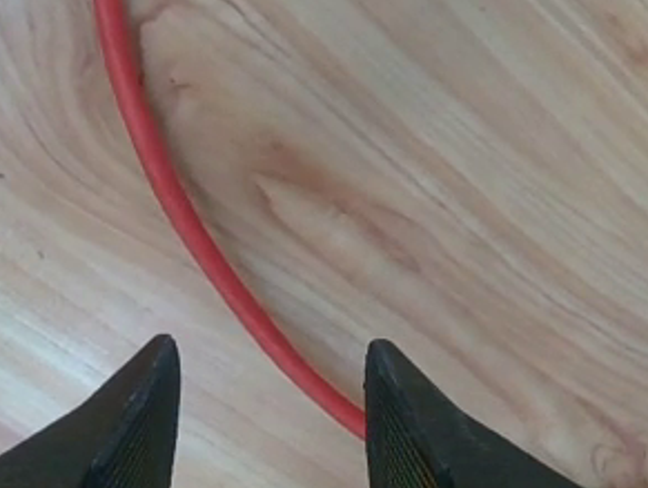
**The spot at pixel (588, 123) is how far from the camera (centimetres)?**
21.8

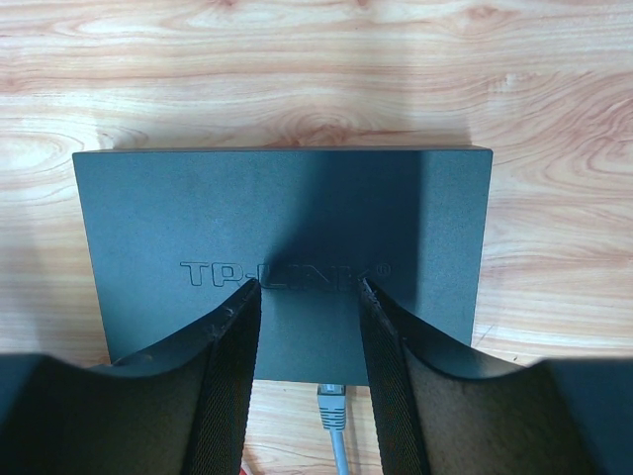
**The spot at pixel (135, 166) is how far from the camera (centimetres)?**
14.7

